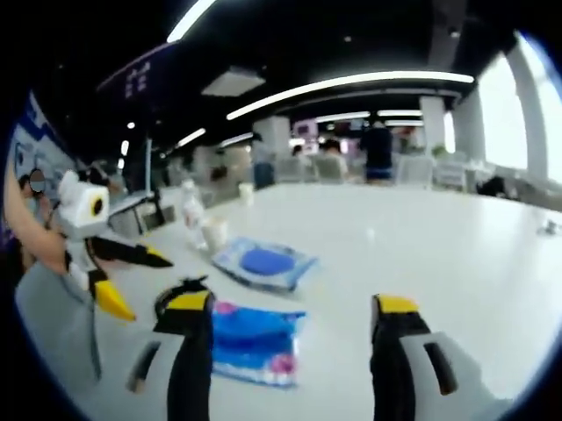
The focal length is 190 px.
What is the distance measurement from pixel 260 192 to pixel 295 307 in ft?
2.971

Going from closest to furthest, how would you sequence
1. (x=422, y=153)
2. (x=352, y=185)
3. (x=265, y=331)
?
(x=265, y=331) → (x=352, y=185) → (x=422, y=153)

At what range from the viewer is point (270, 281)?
281 mm

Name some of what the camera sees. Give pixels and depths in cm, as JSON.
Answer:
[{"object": "blue snack packet", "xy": [255, 342], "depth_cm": 17.0}]

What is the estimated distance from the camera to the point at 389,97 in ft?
13.495

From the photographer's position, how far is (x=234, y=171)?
505.1 cm

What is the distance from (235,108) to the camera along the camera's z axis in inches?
172.38

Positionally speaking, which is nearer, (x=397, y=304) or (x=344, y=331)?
(x=397, y=304)

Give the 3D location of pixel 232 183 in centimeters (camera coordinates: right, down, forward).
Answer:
(-161.4, -85.1, 501.4)

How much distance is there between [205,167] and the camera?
4.829 metres

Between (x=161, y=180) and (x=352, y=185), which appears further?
(x=161, y=180)

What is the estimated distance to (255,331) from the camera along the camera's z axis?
0.182m

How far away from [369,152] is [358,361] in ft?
8.568

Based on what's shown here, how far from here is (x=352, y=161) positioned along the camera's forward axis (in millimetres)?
2295

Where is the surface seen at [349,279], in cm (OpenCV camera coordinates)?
(9.7, 10.7, 28.1)

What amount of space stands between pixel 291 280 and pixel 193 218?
0.303 m

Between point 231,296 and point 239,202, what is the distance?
2.278ft

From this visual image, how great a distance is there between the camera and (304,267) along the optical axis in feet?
0.986
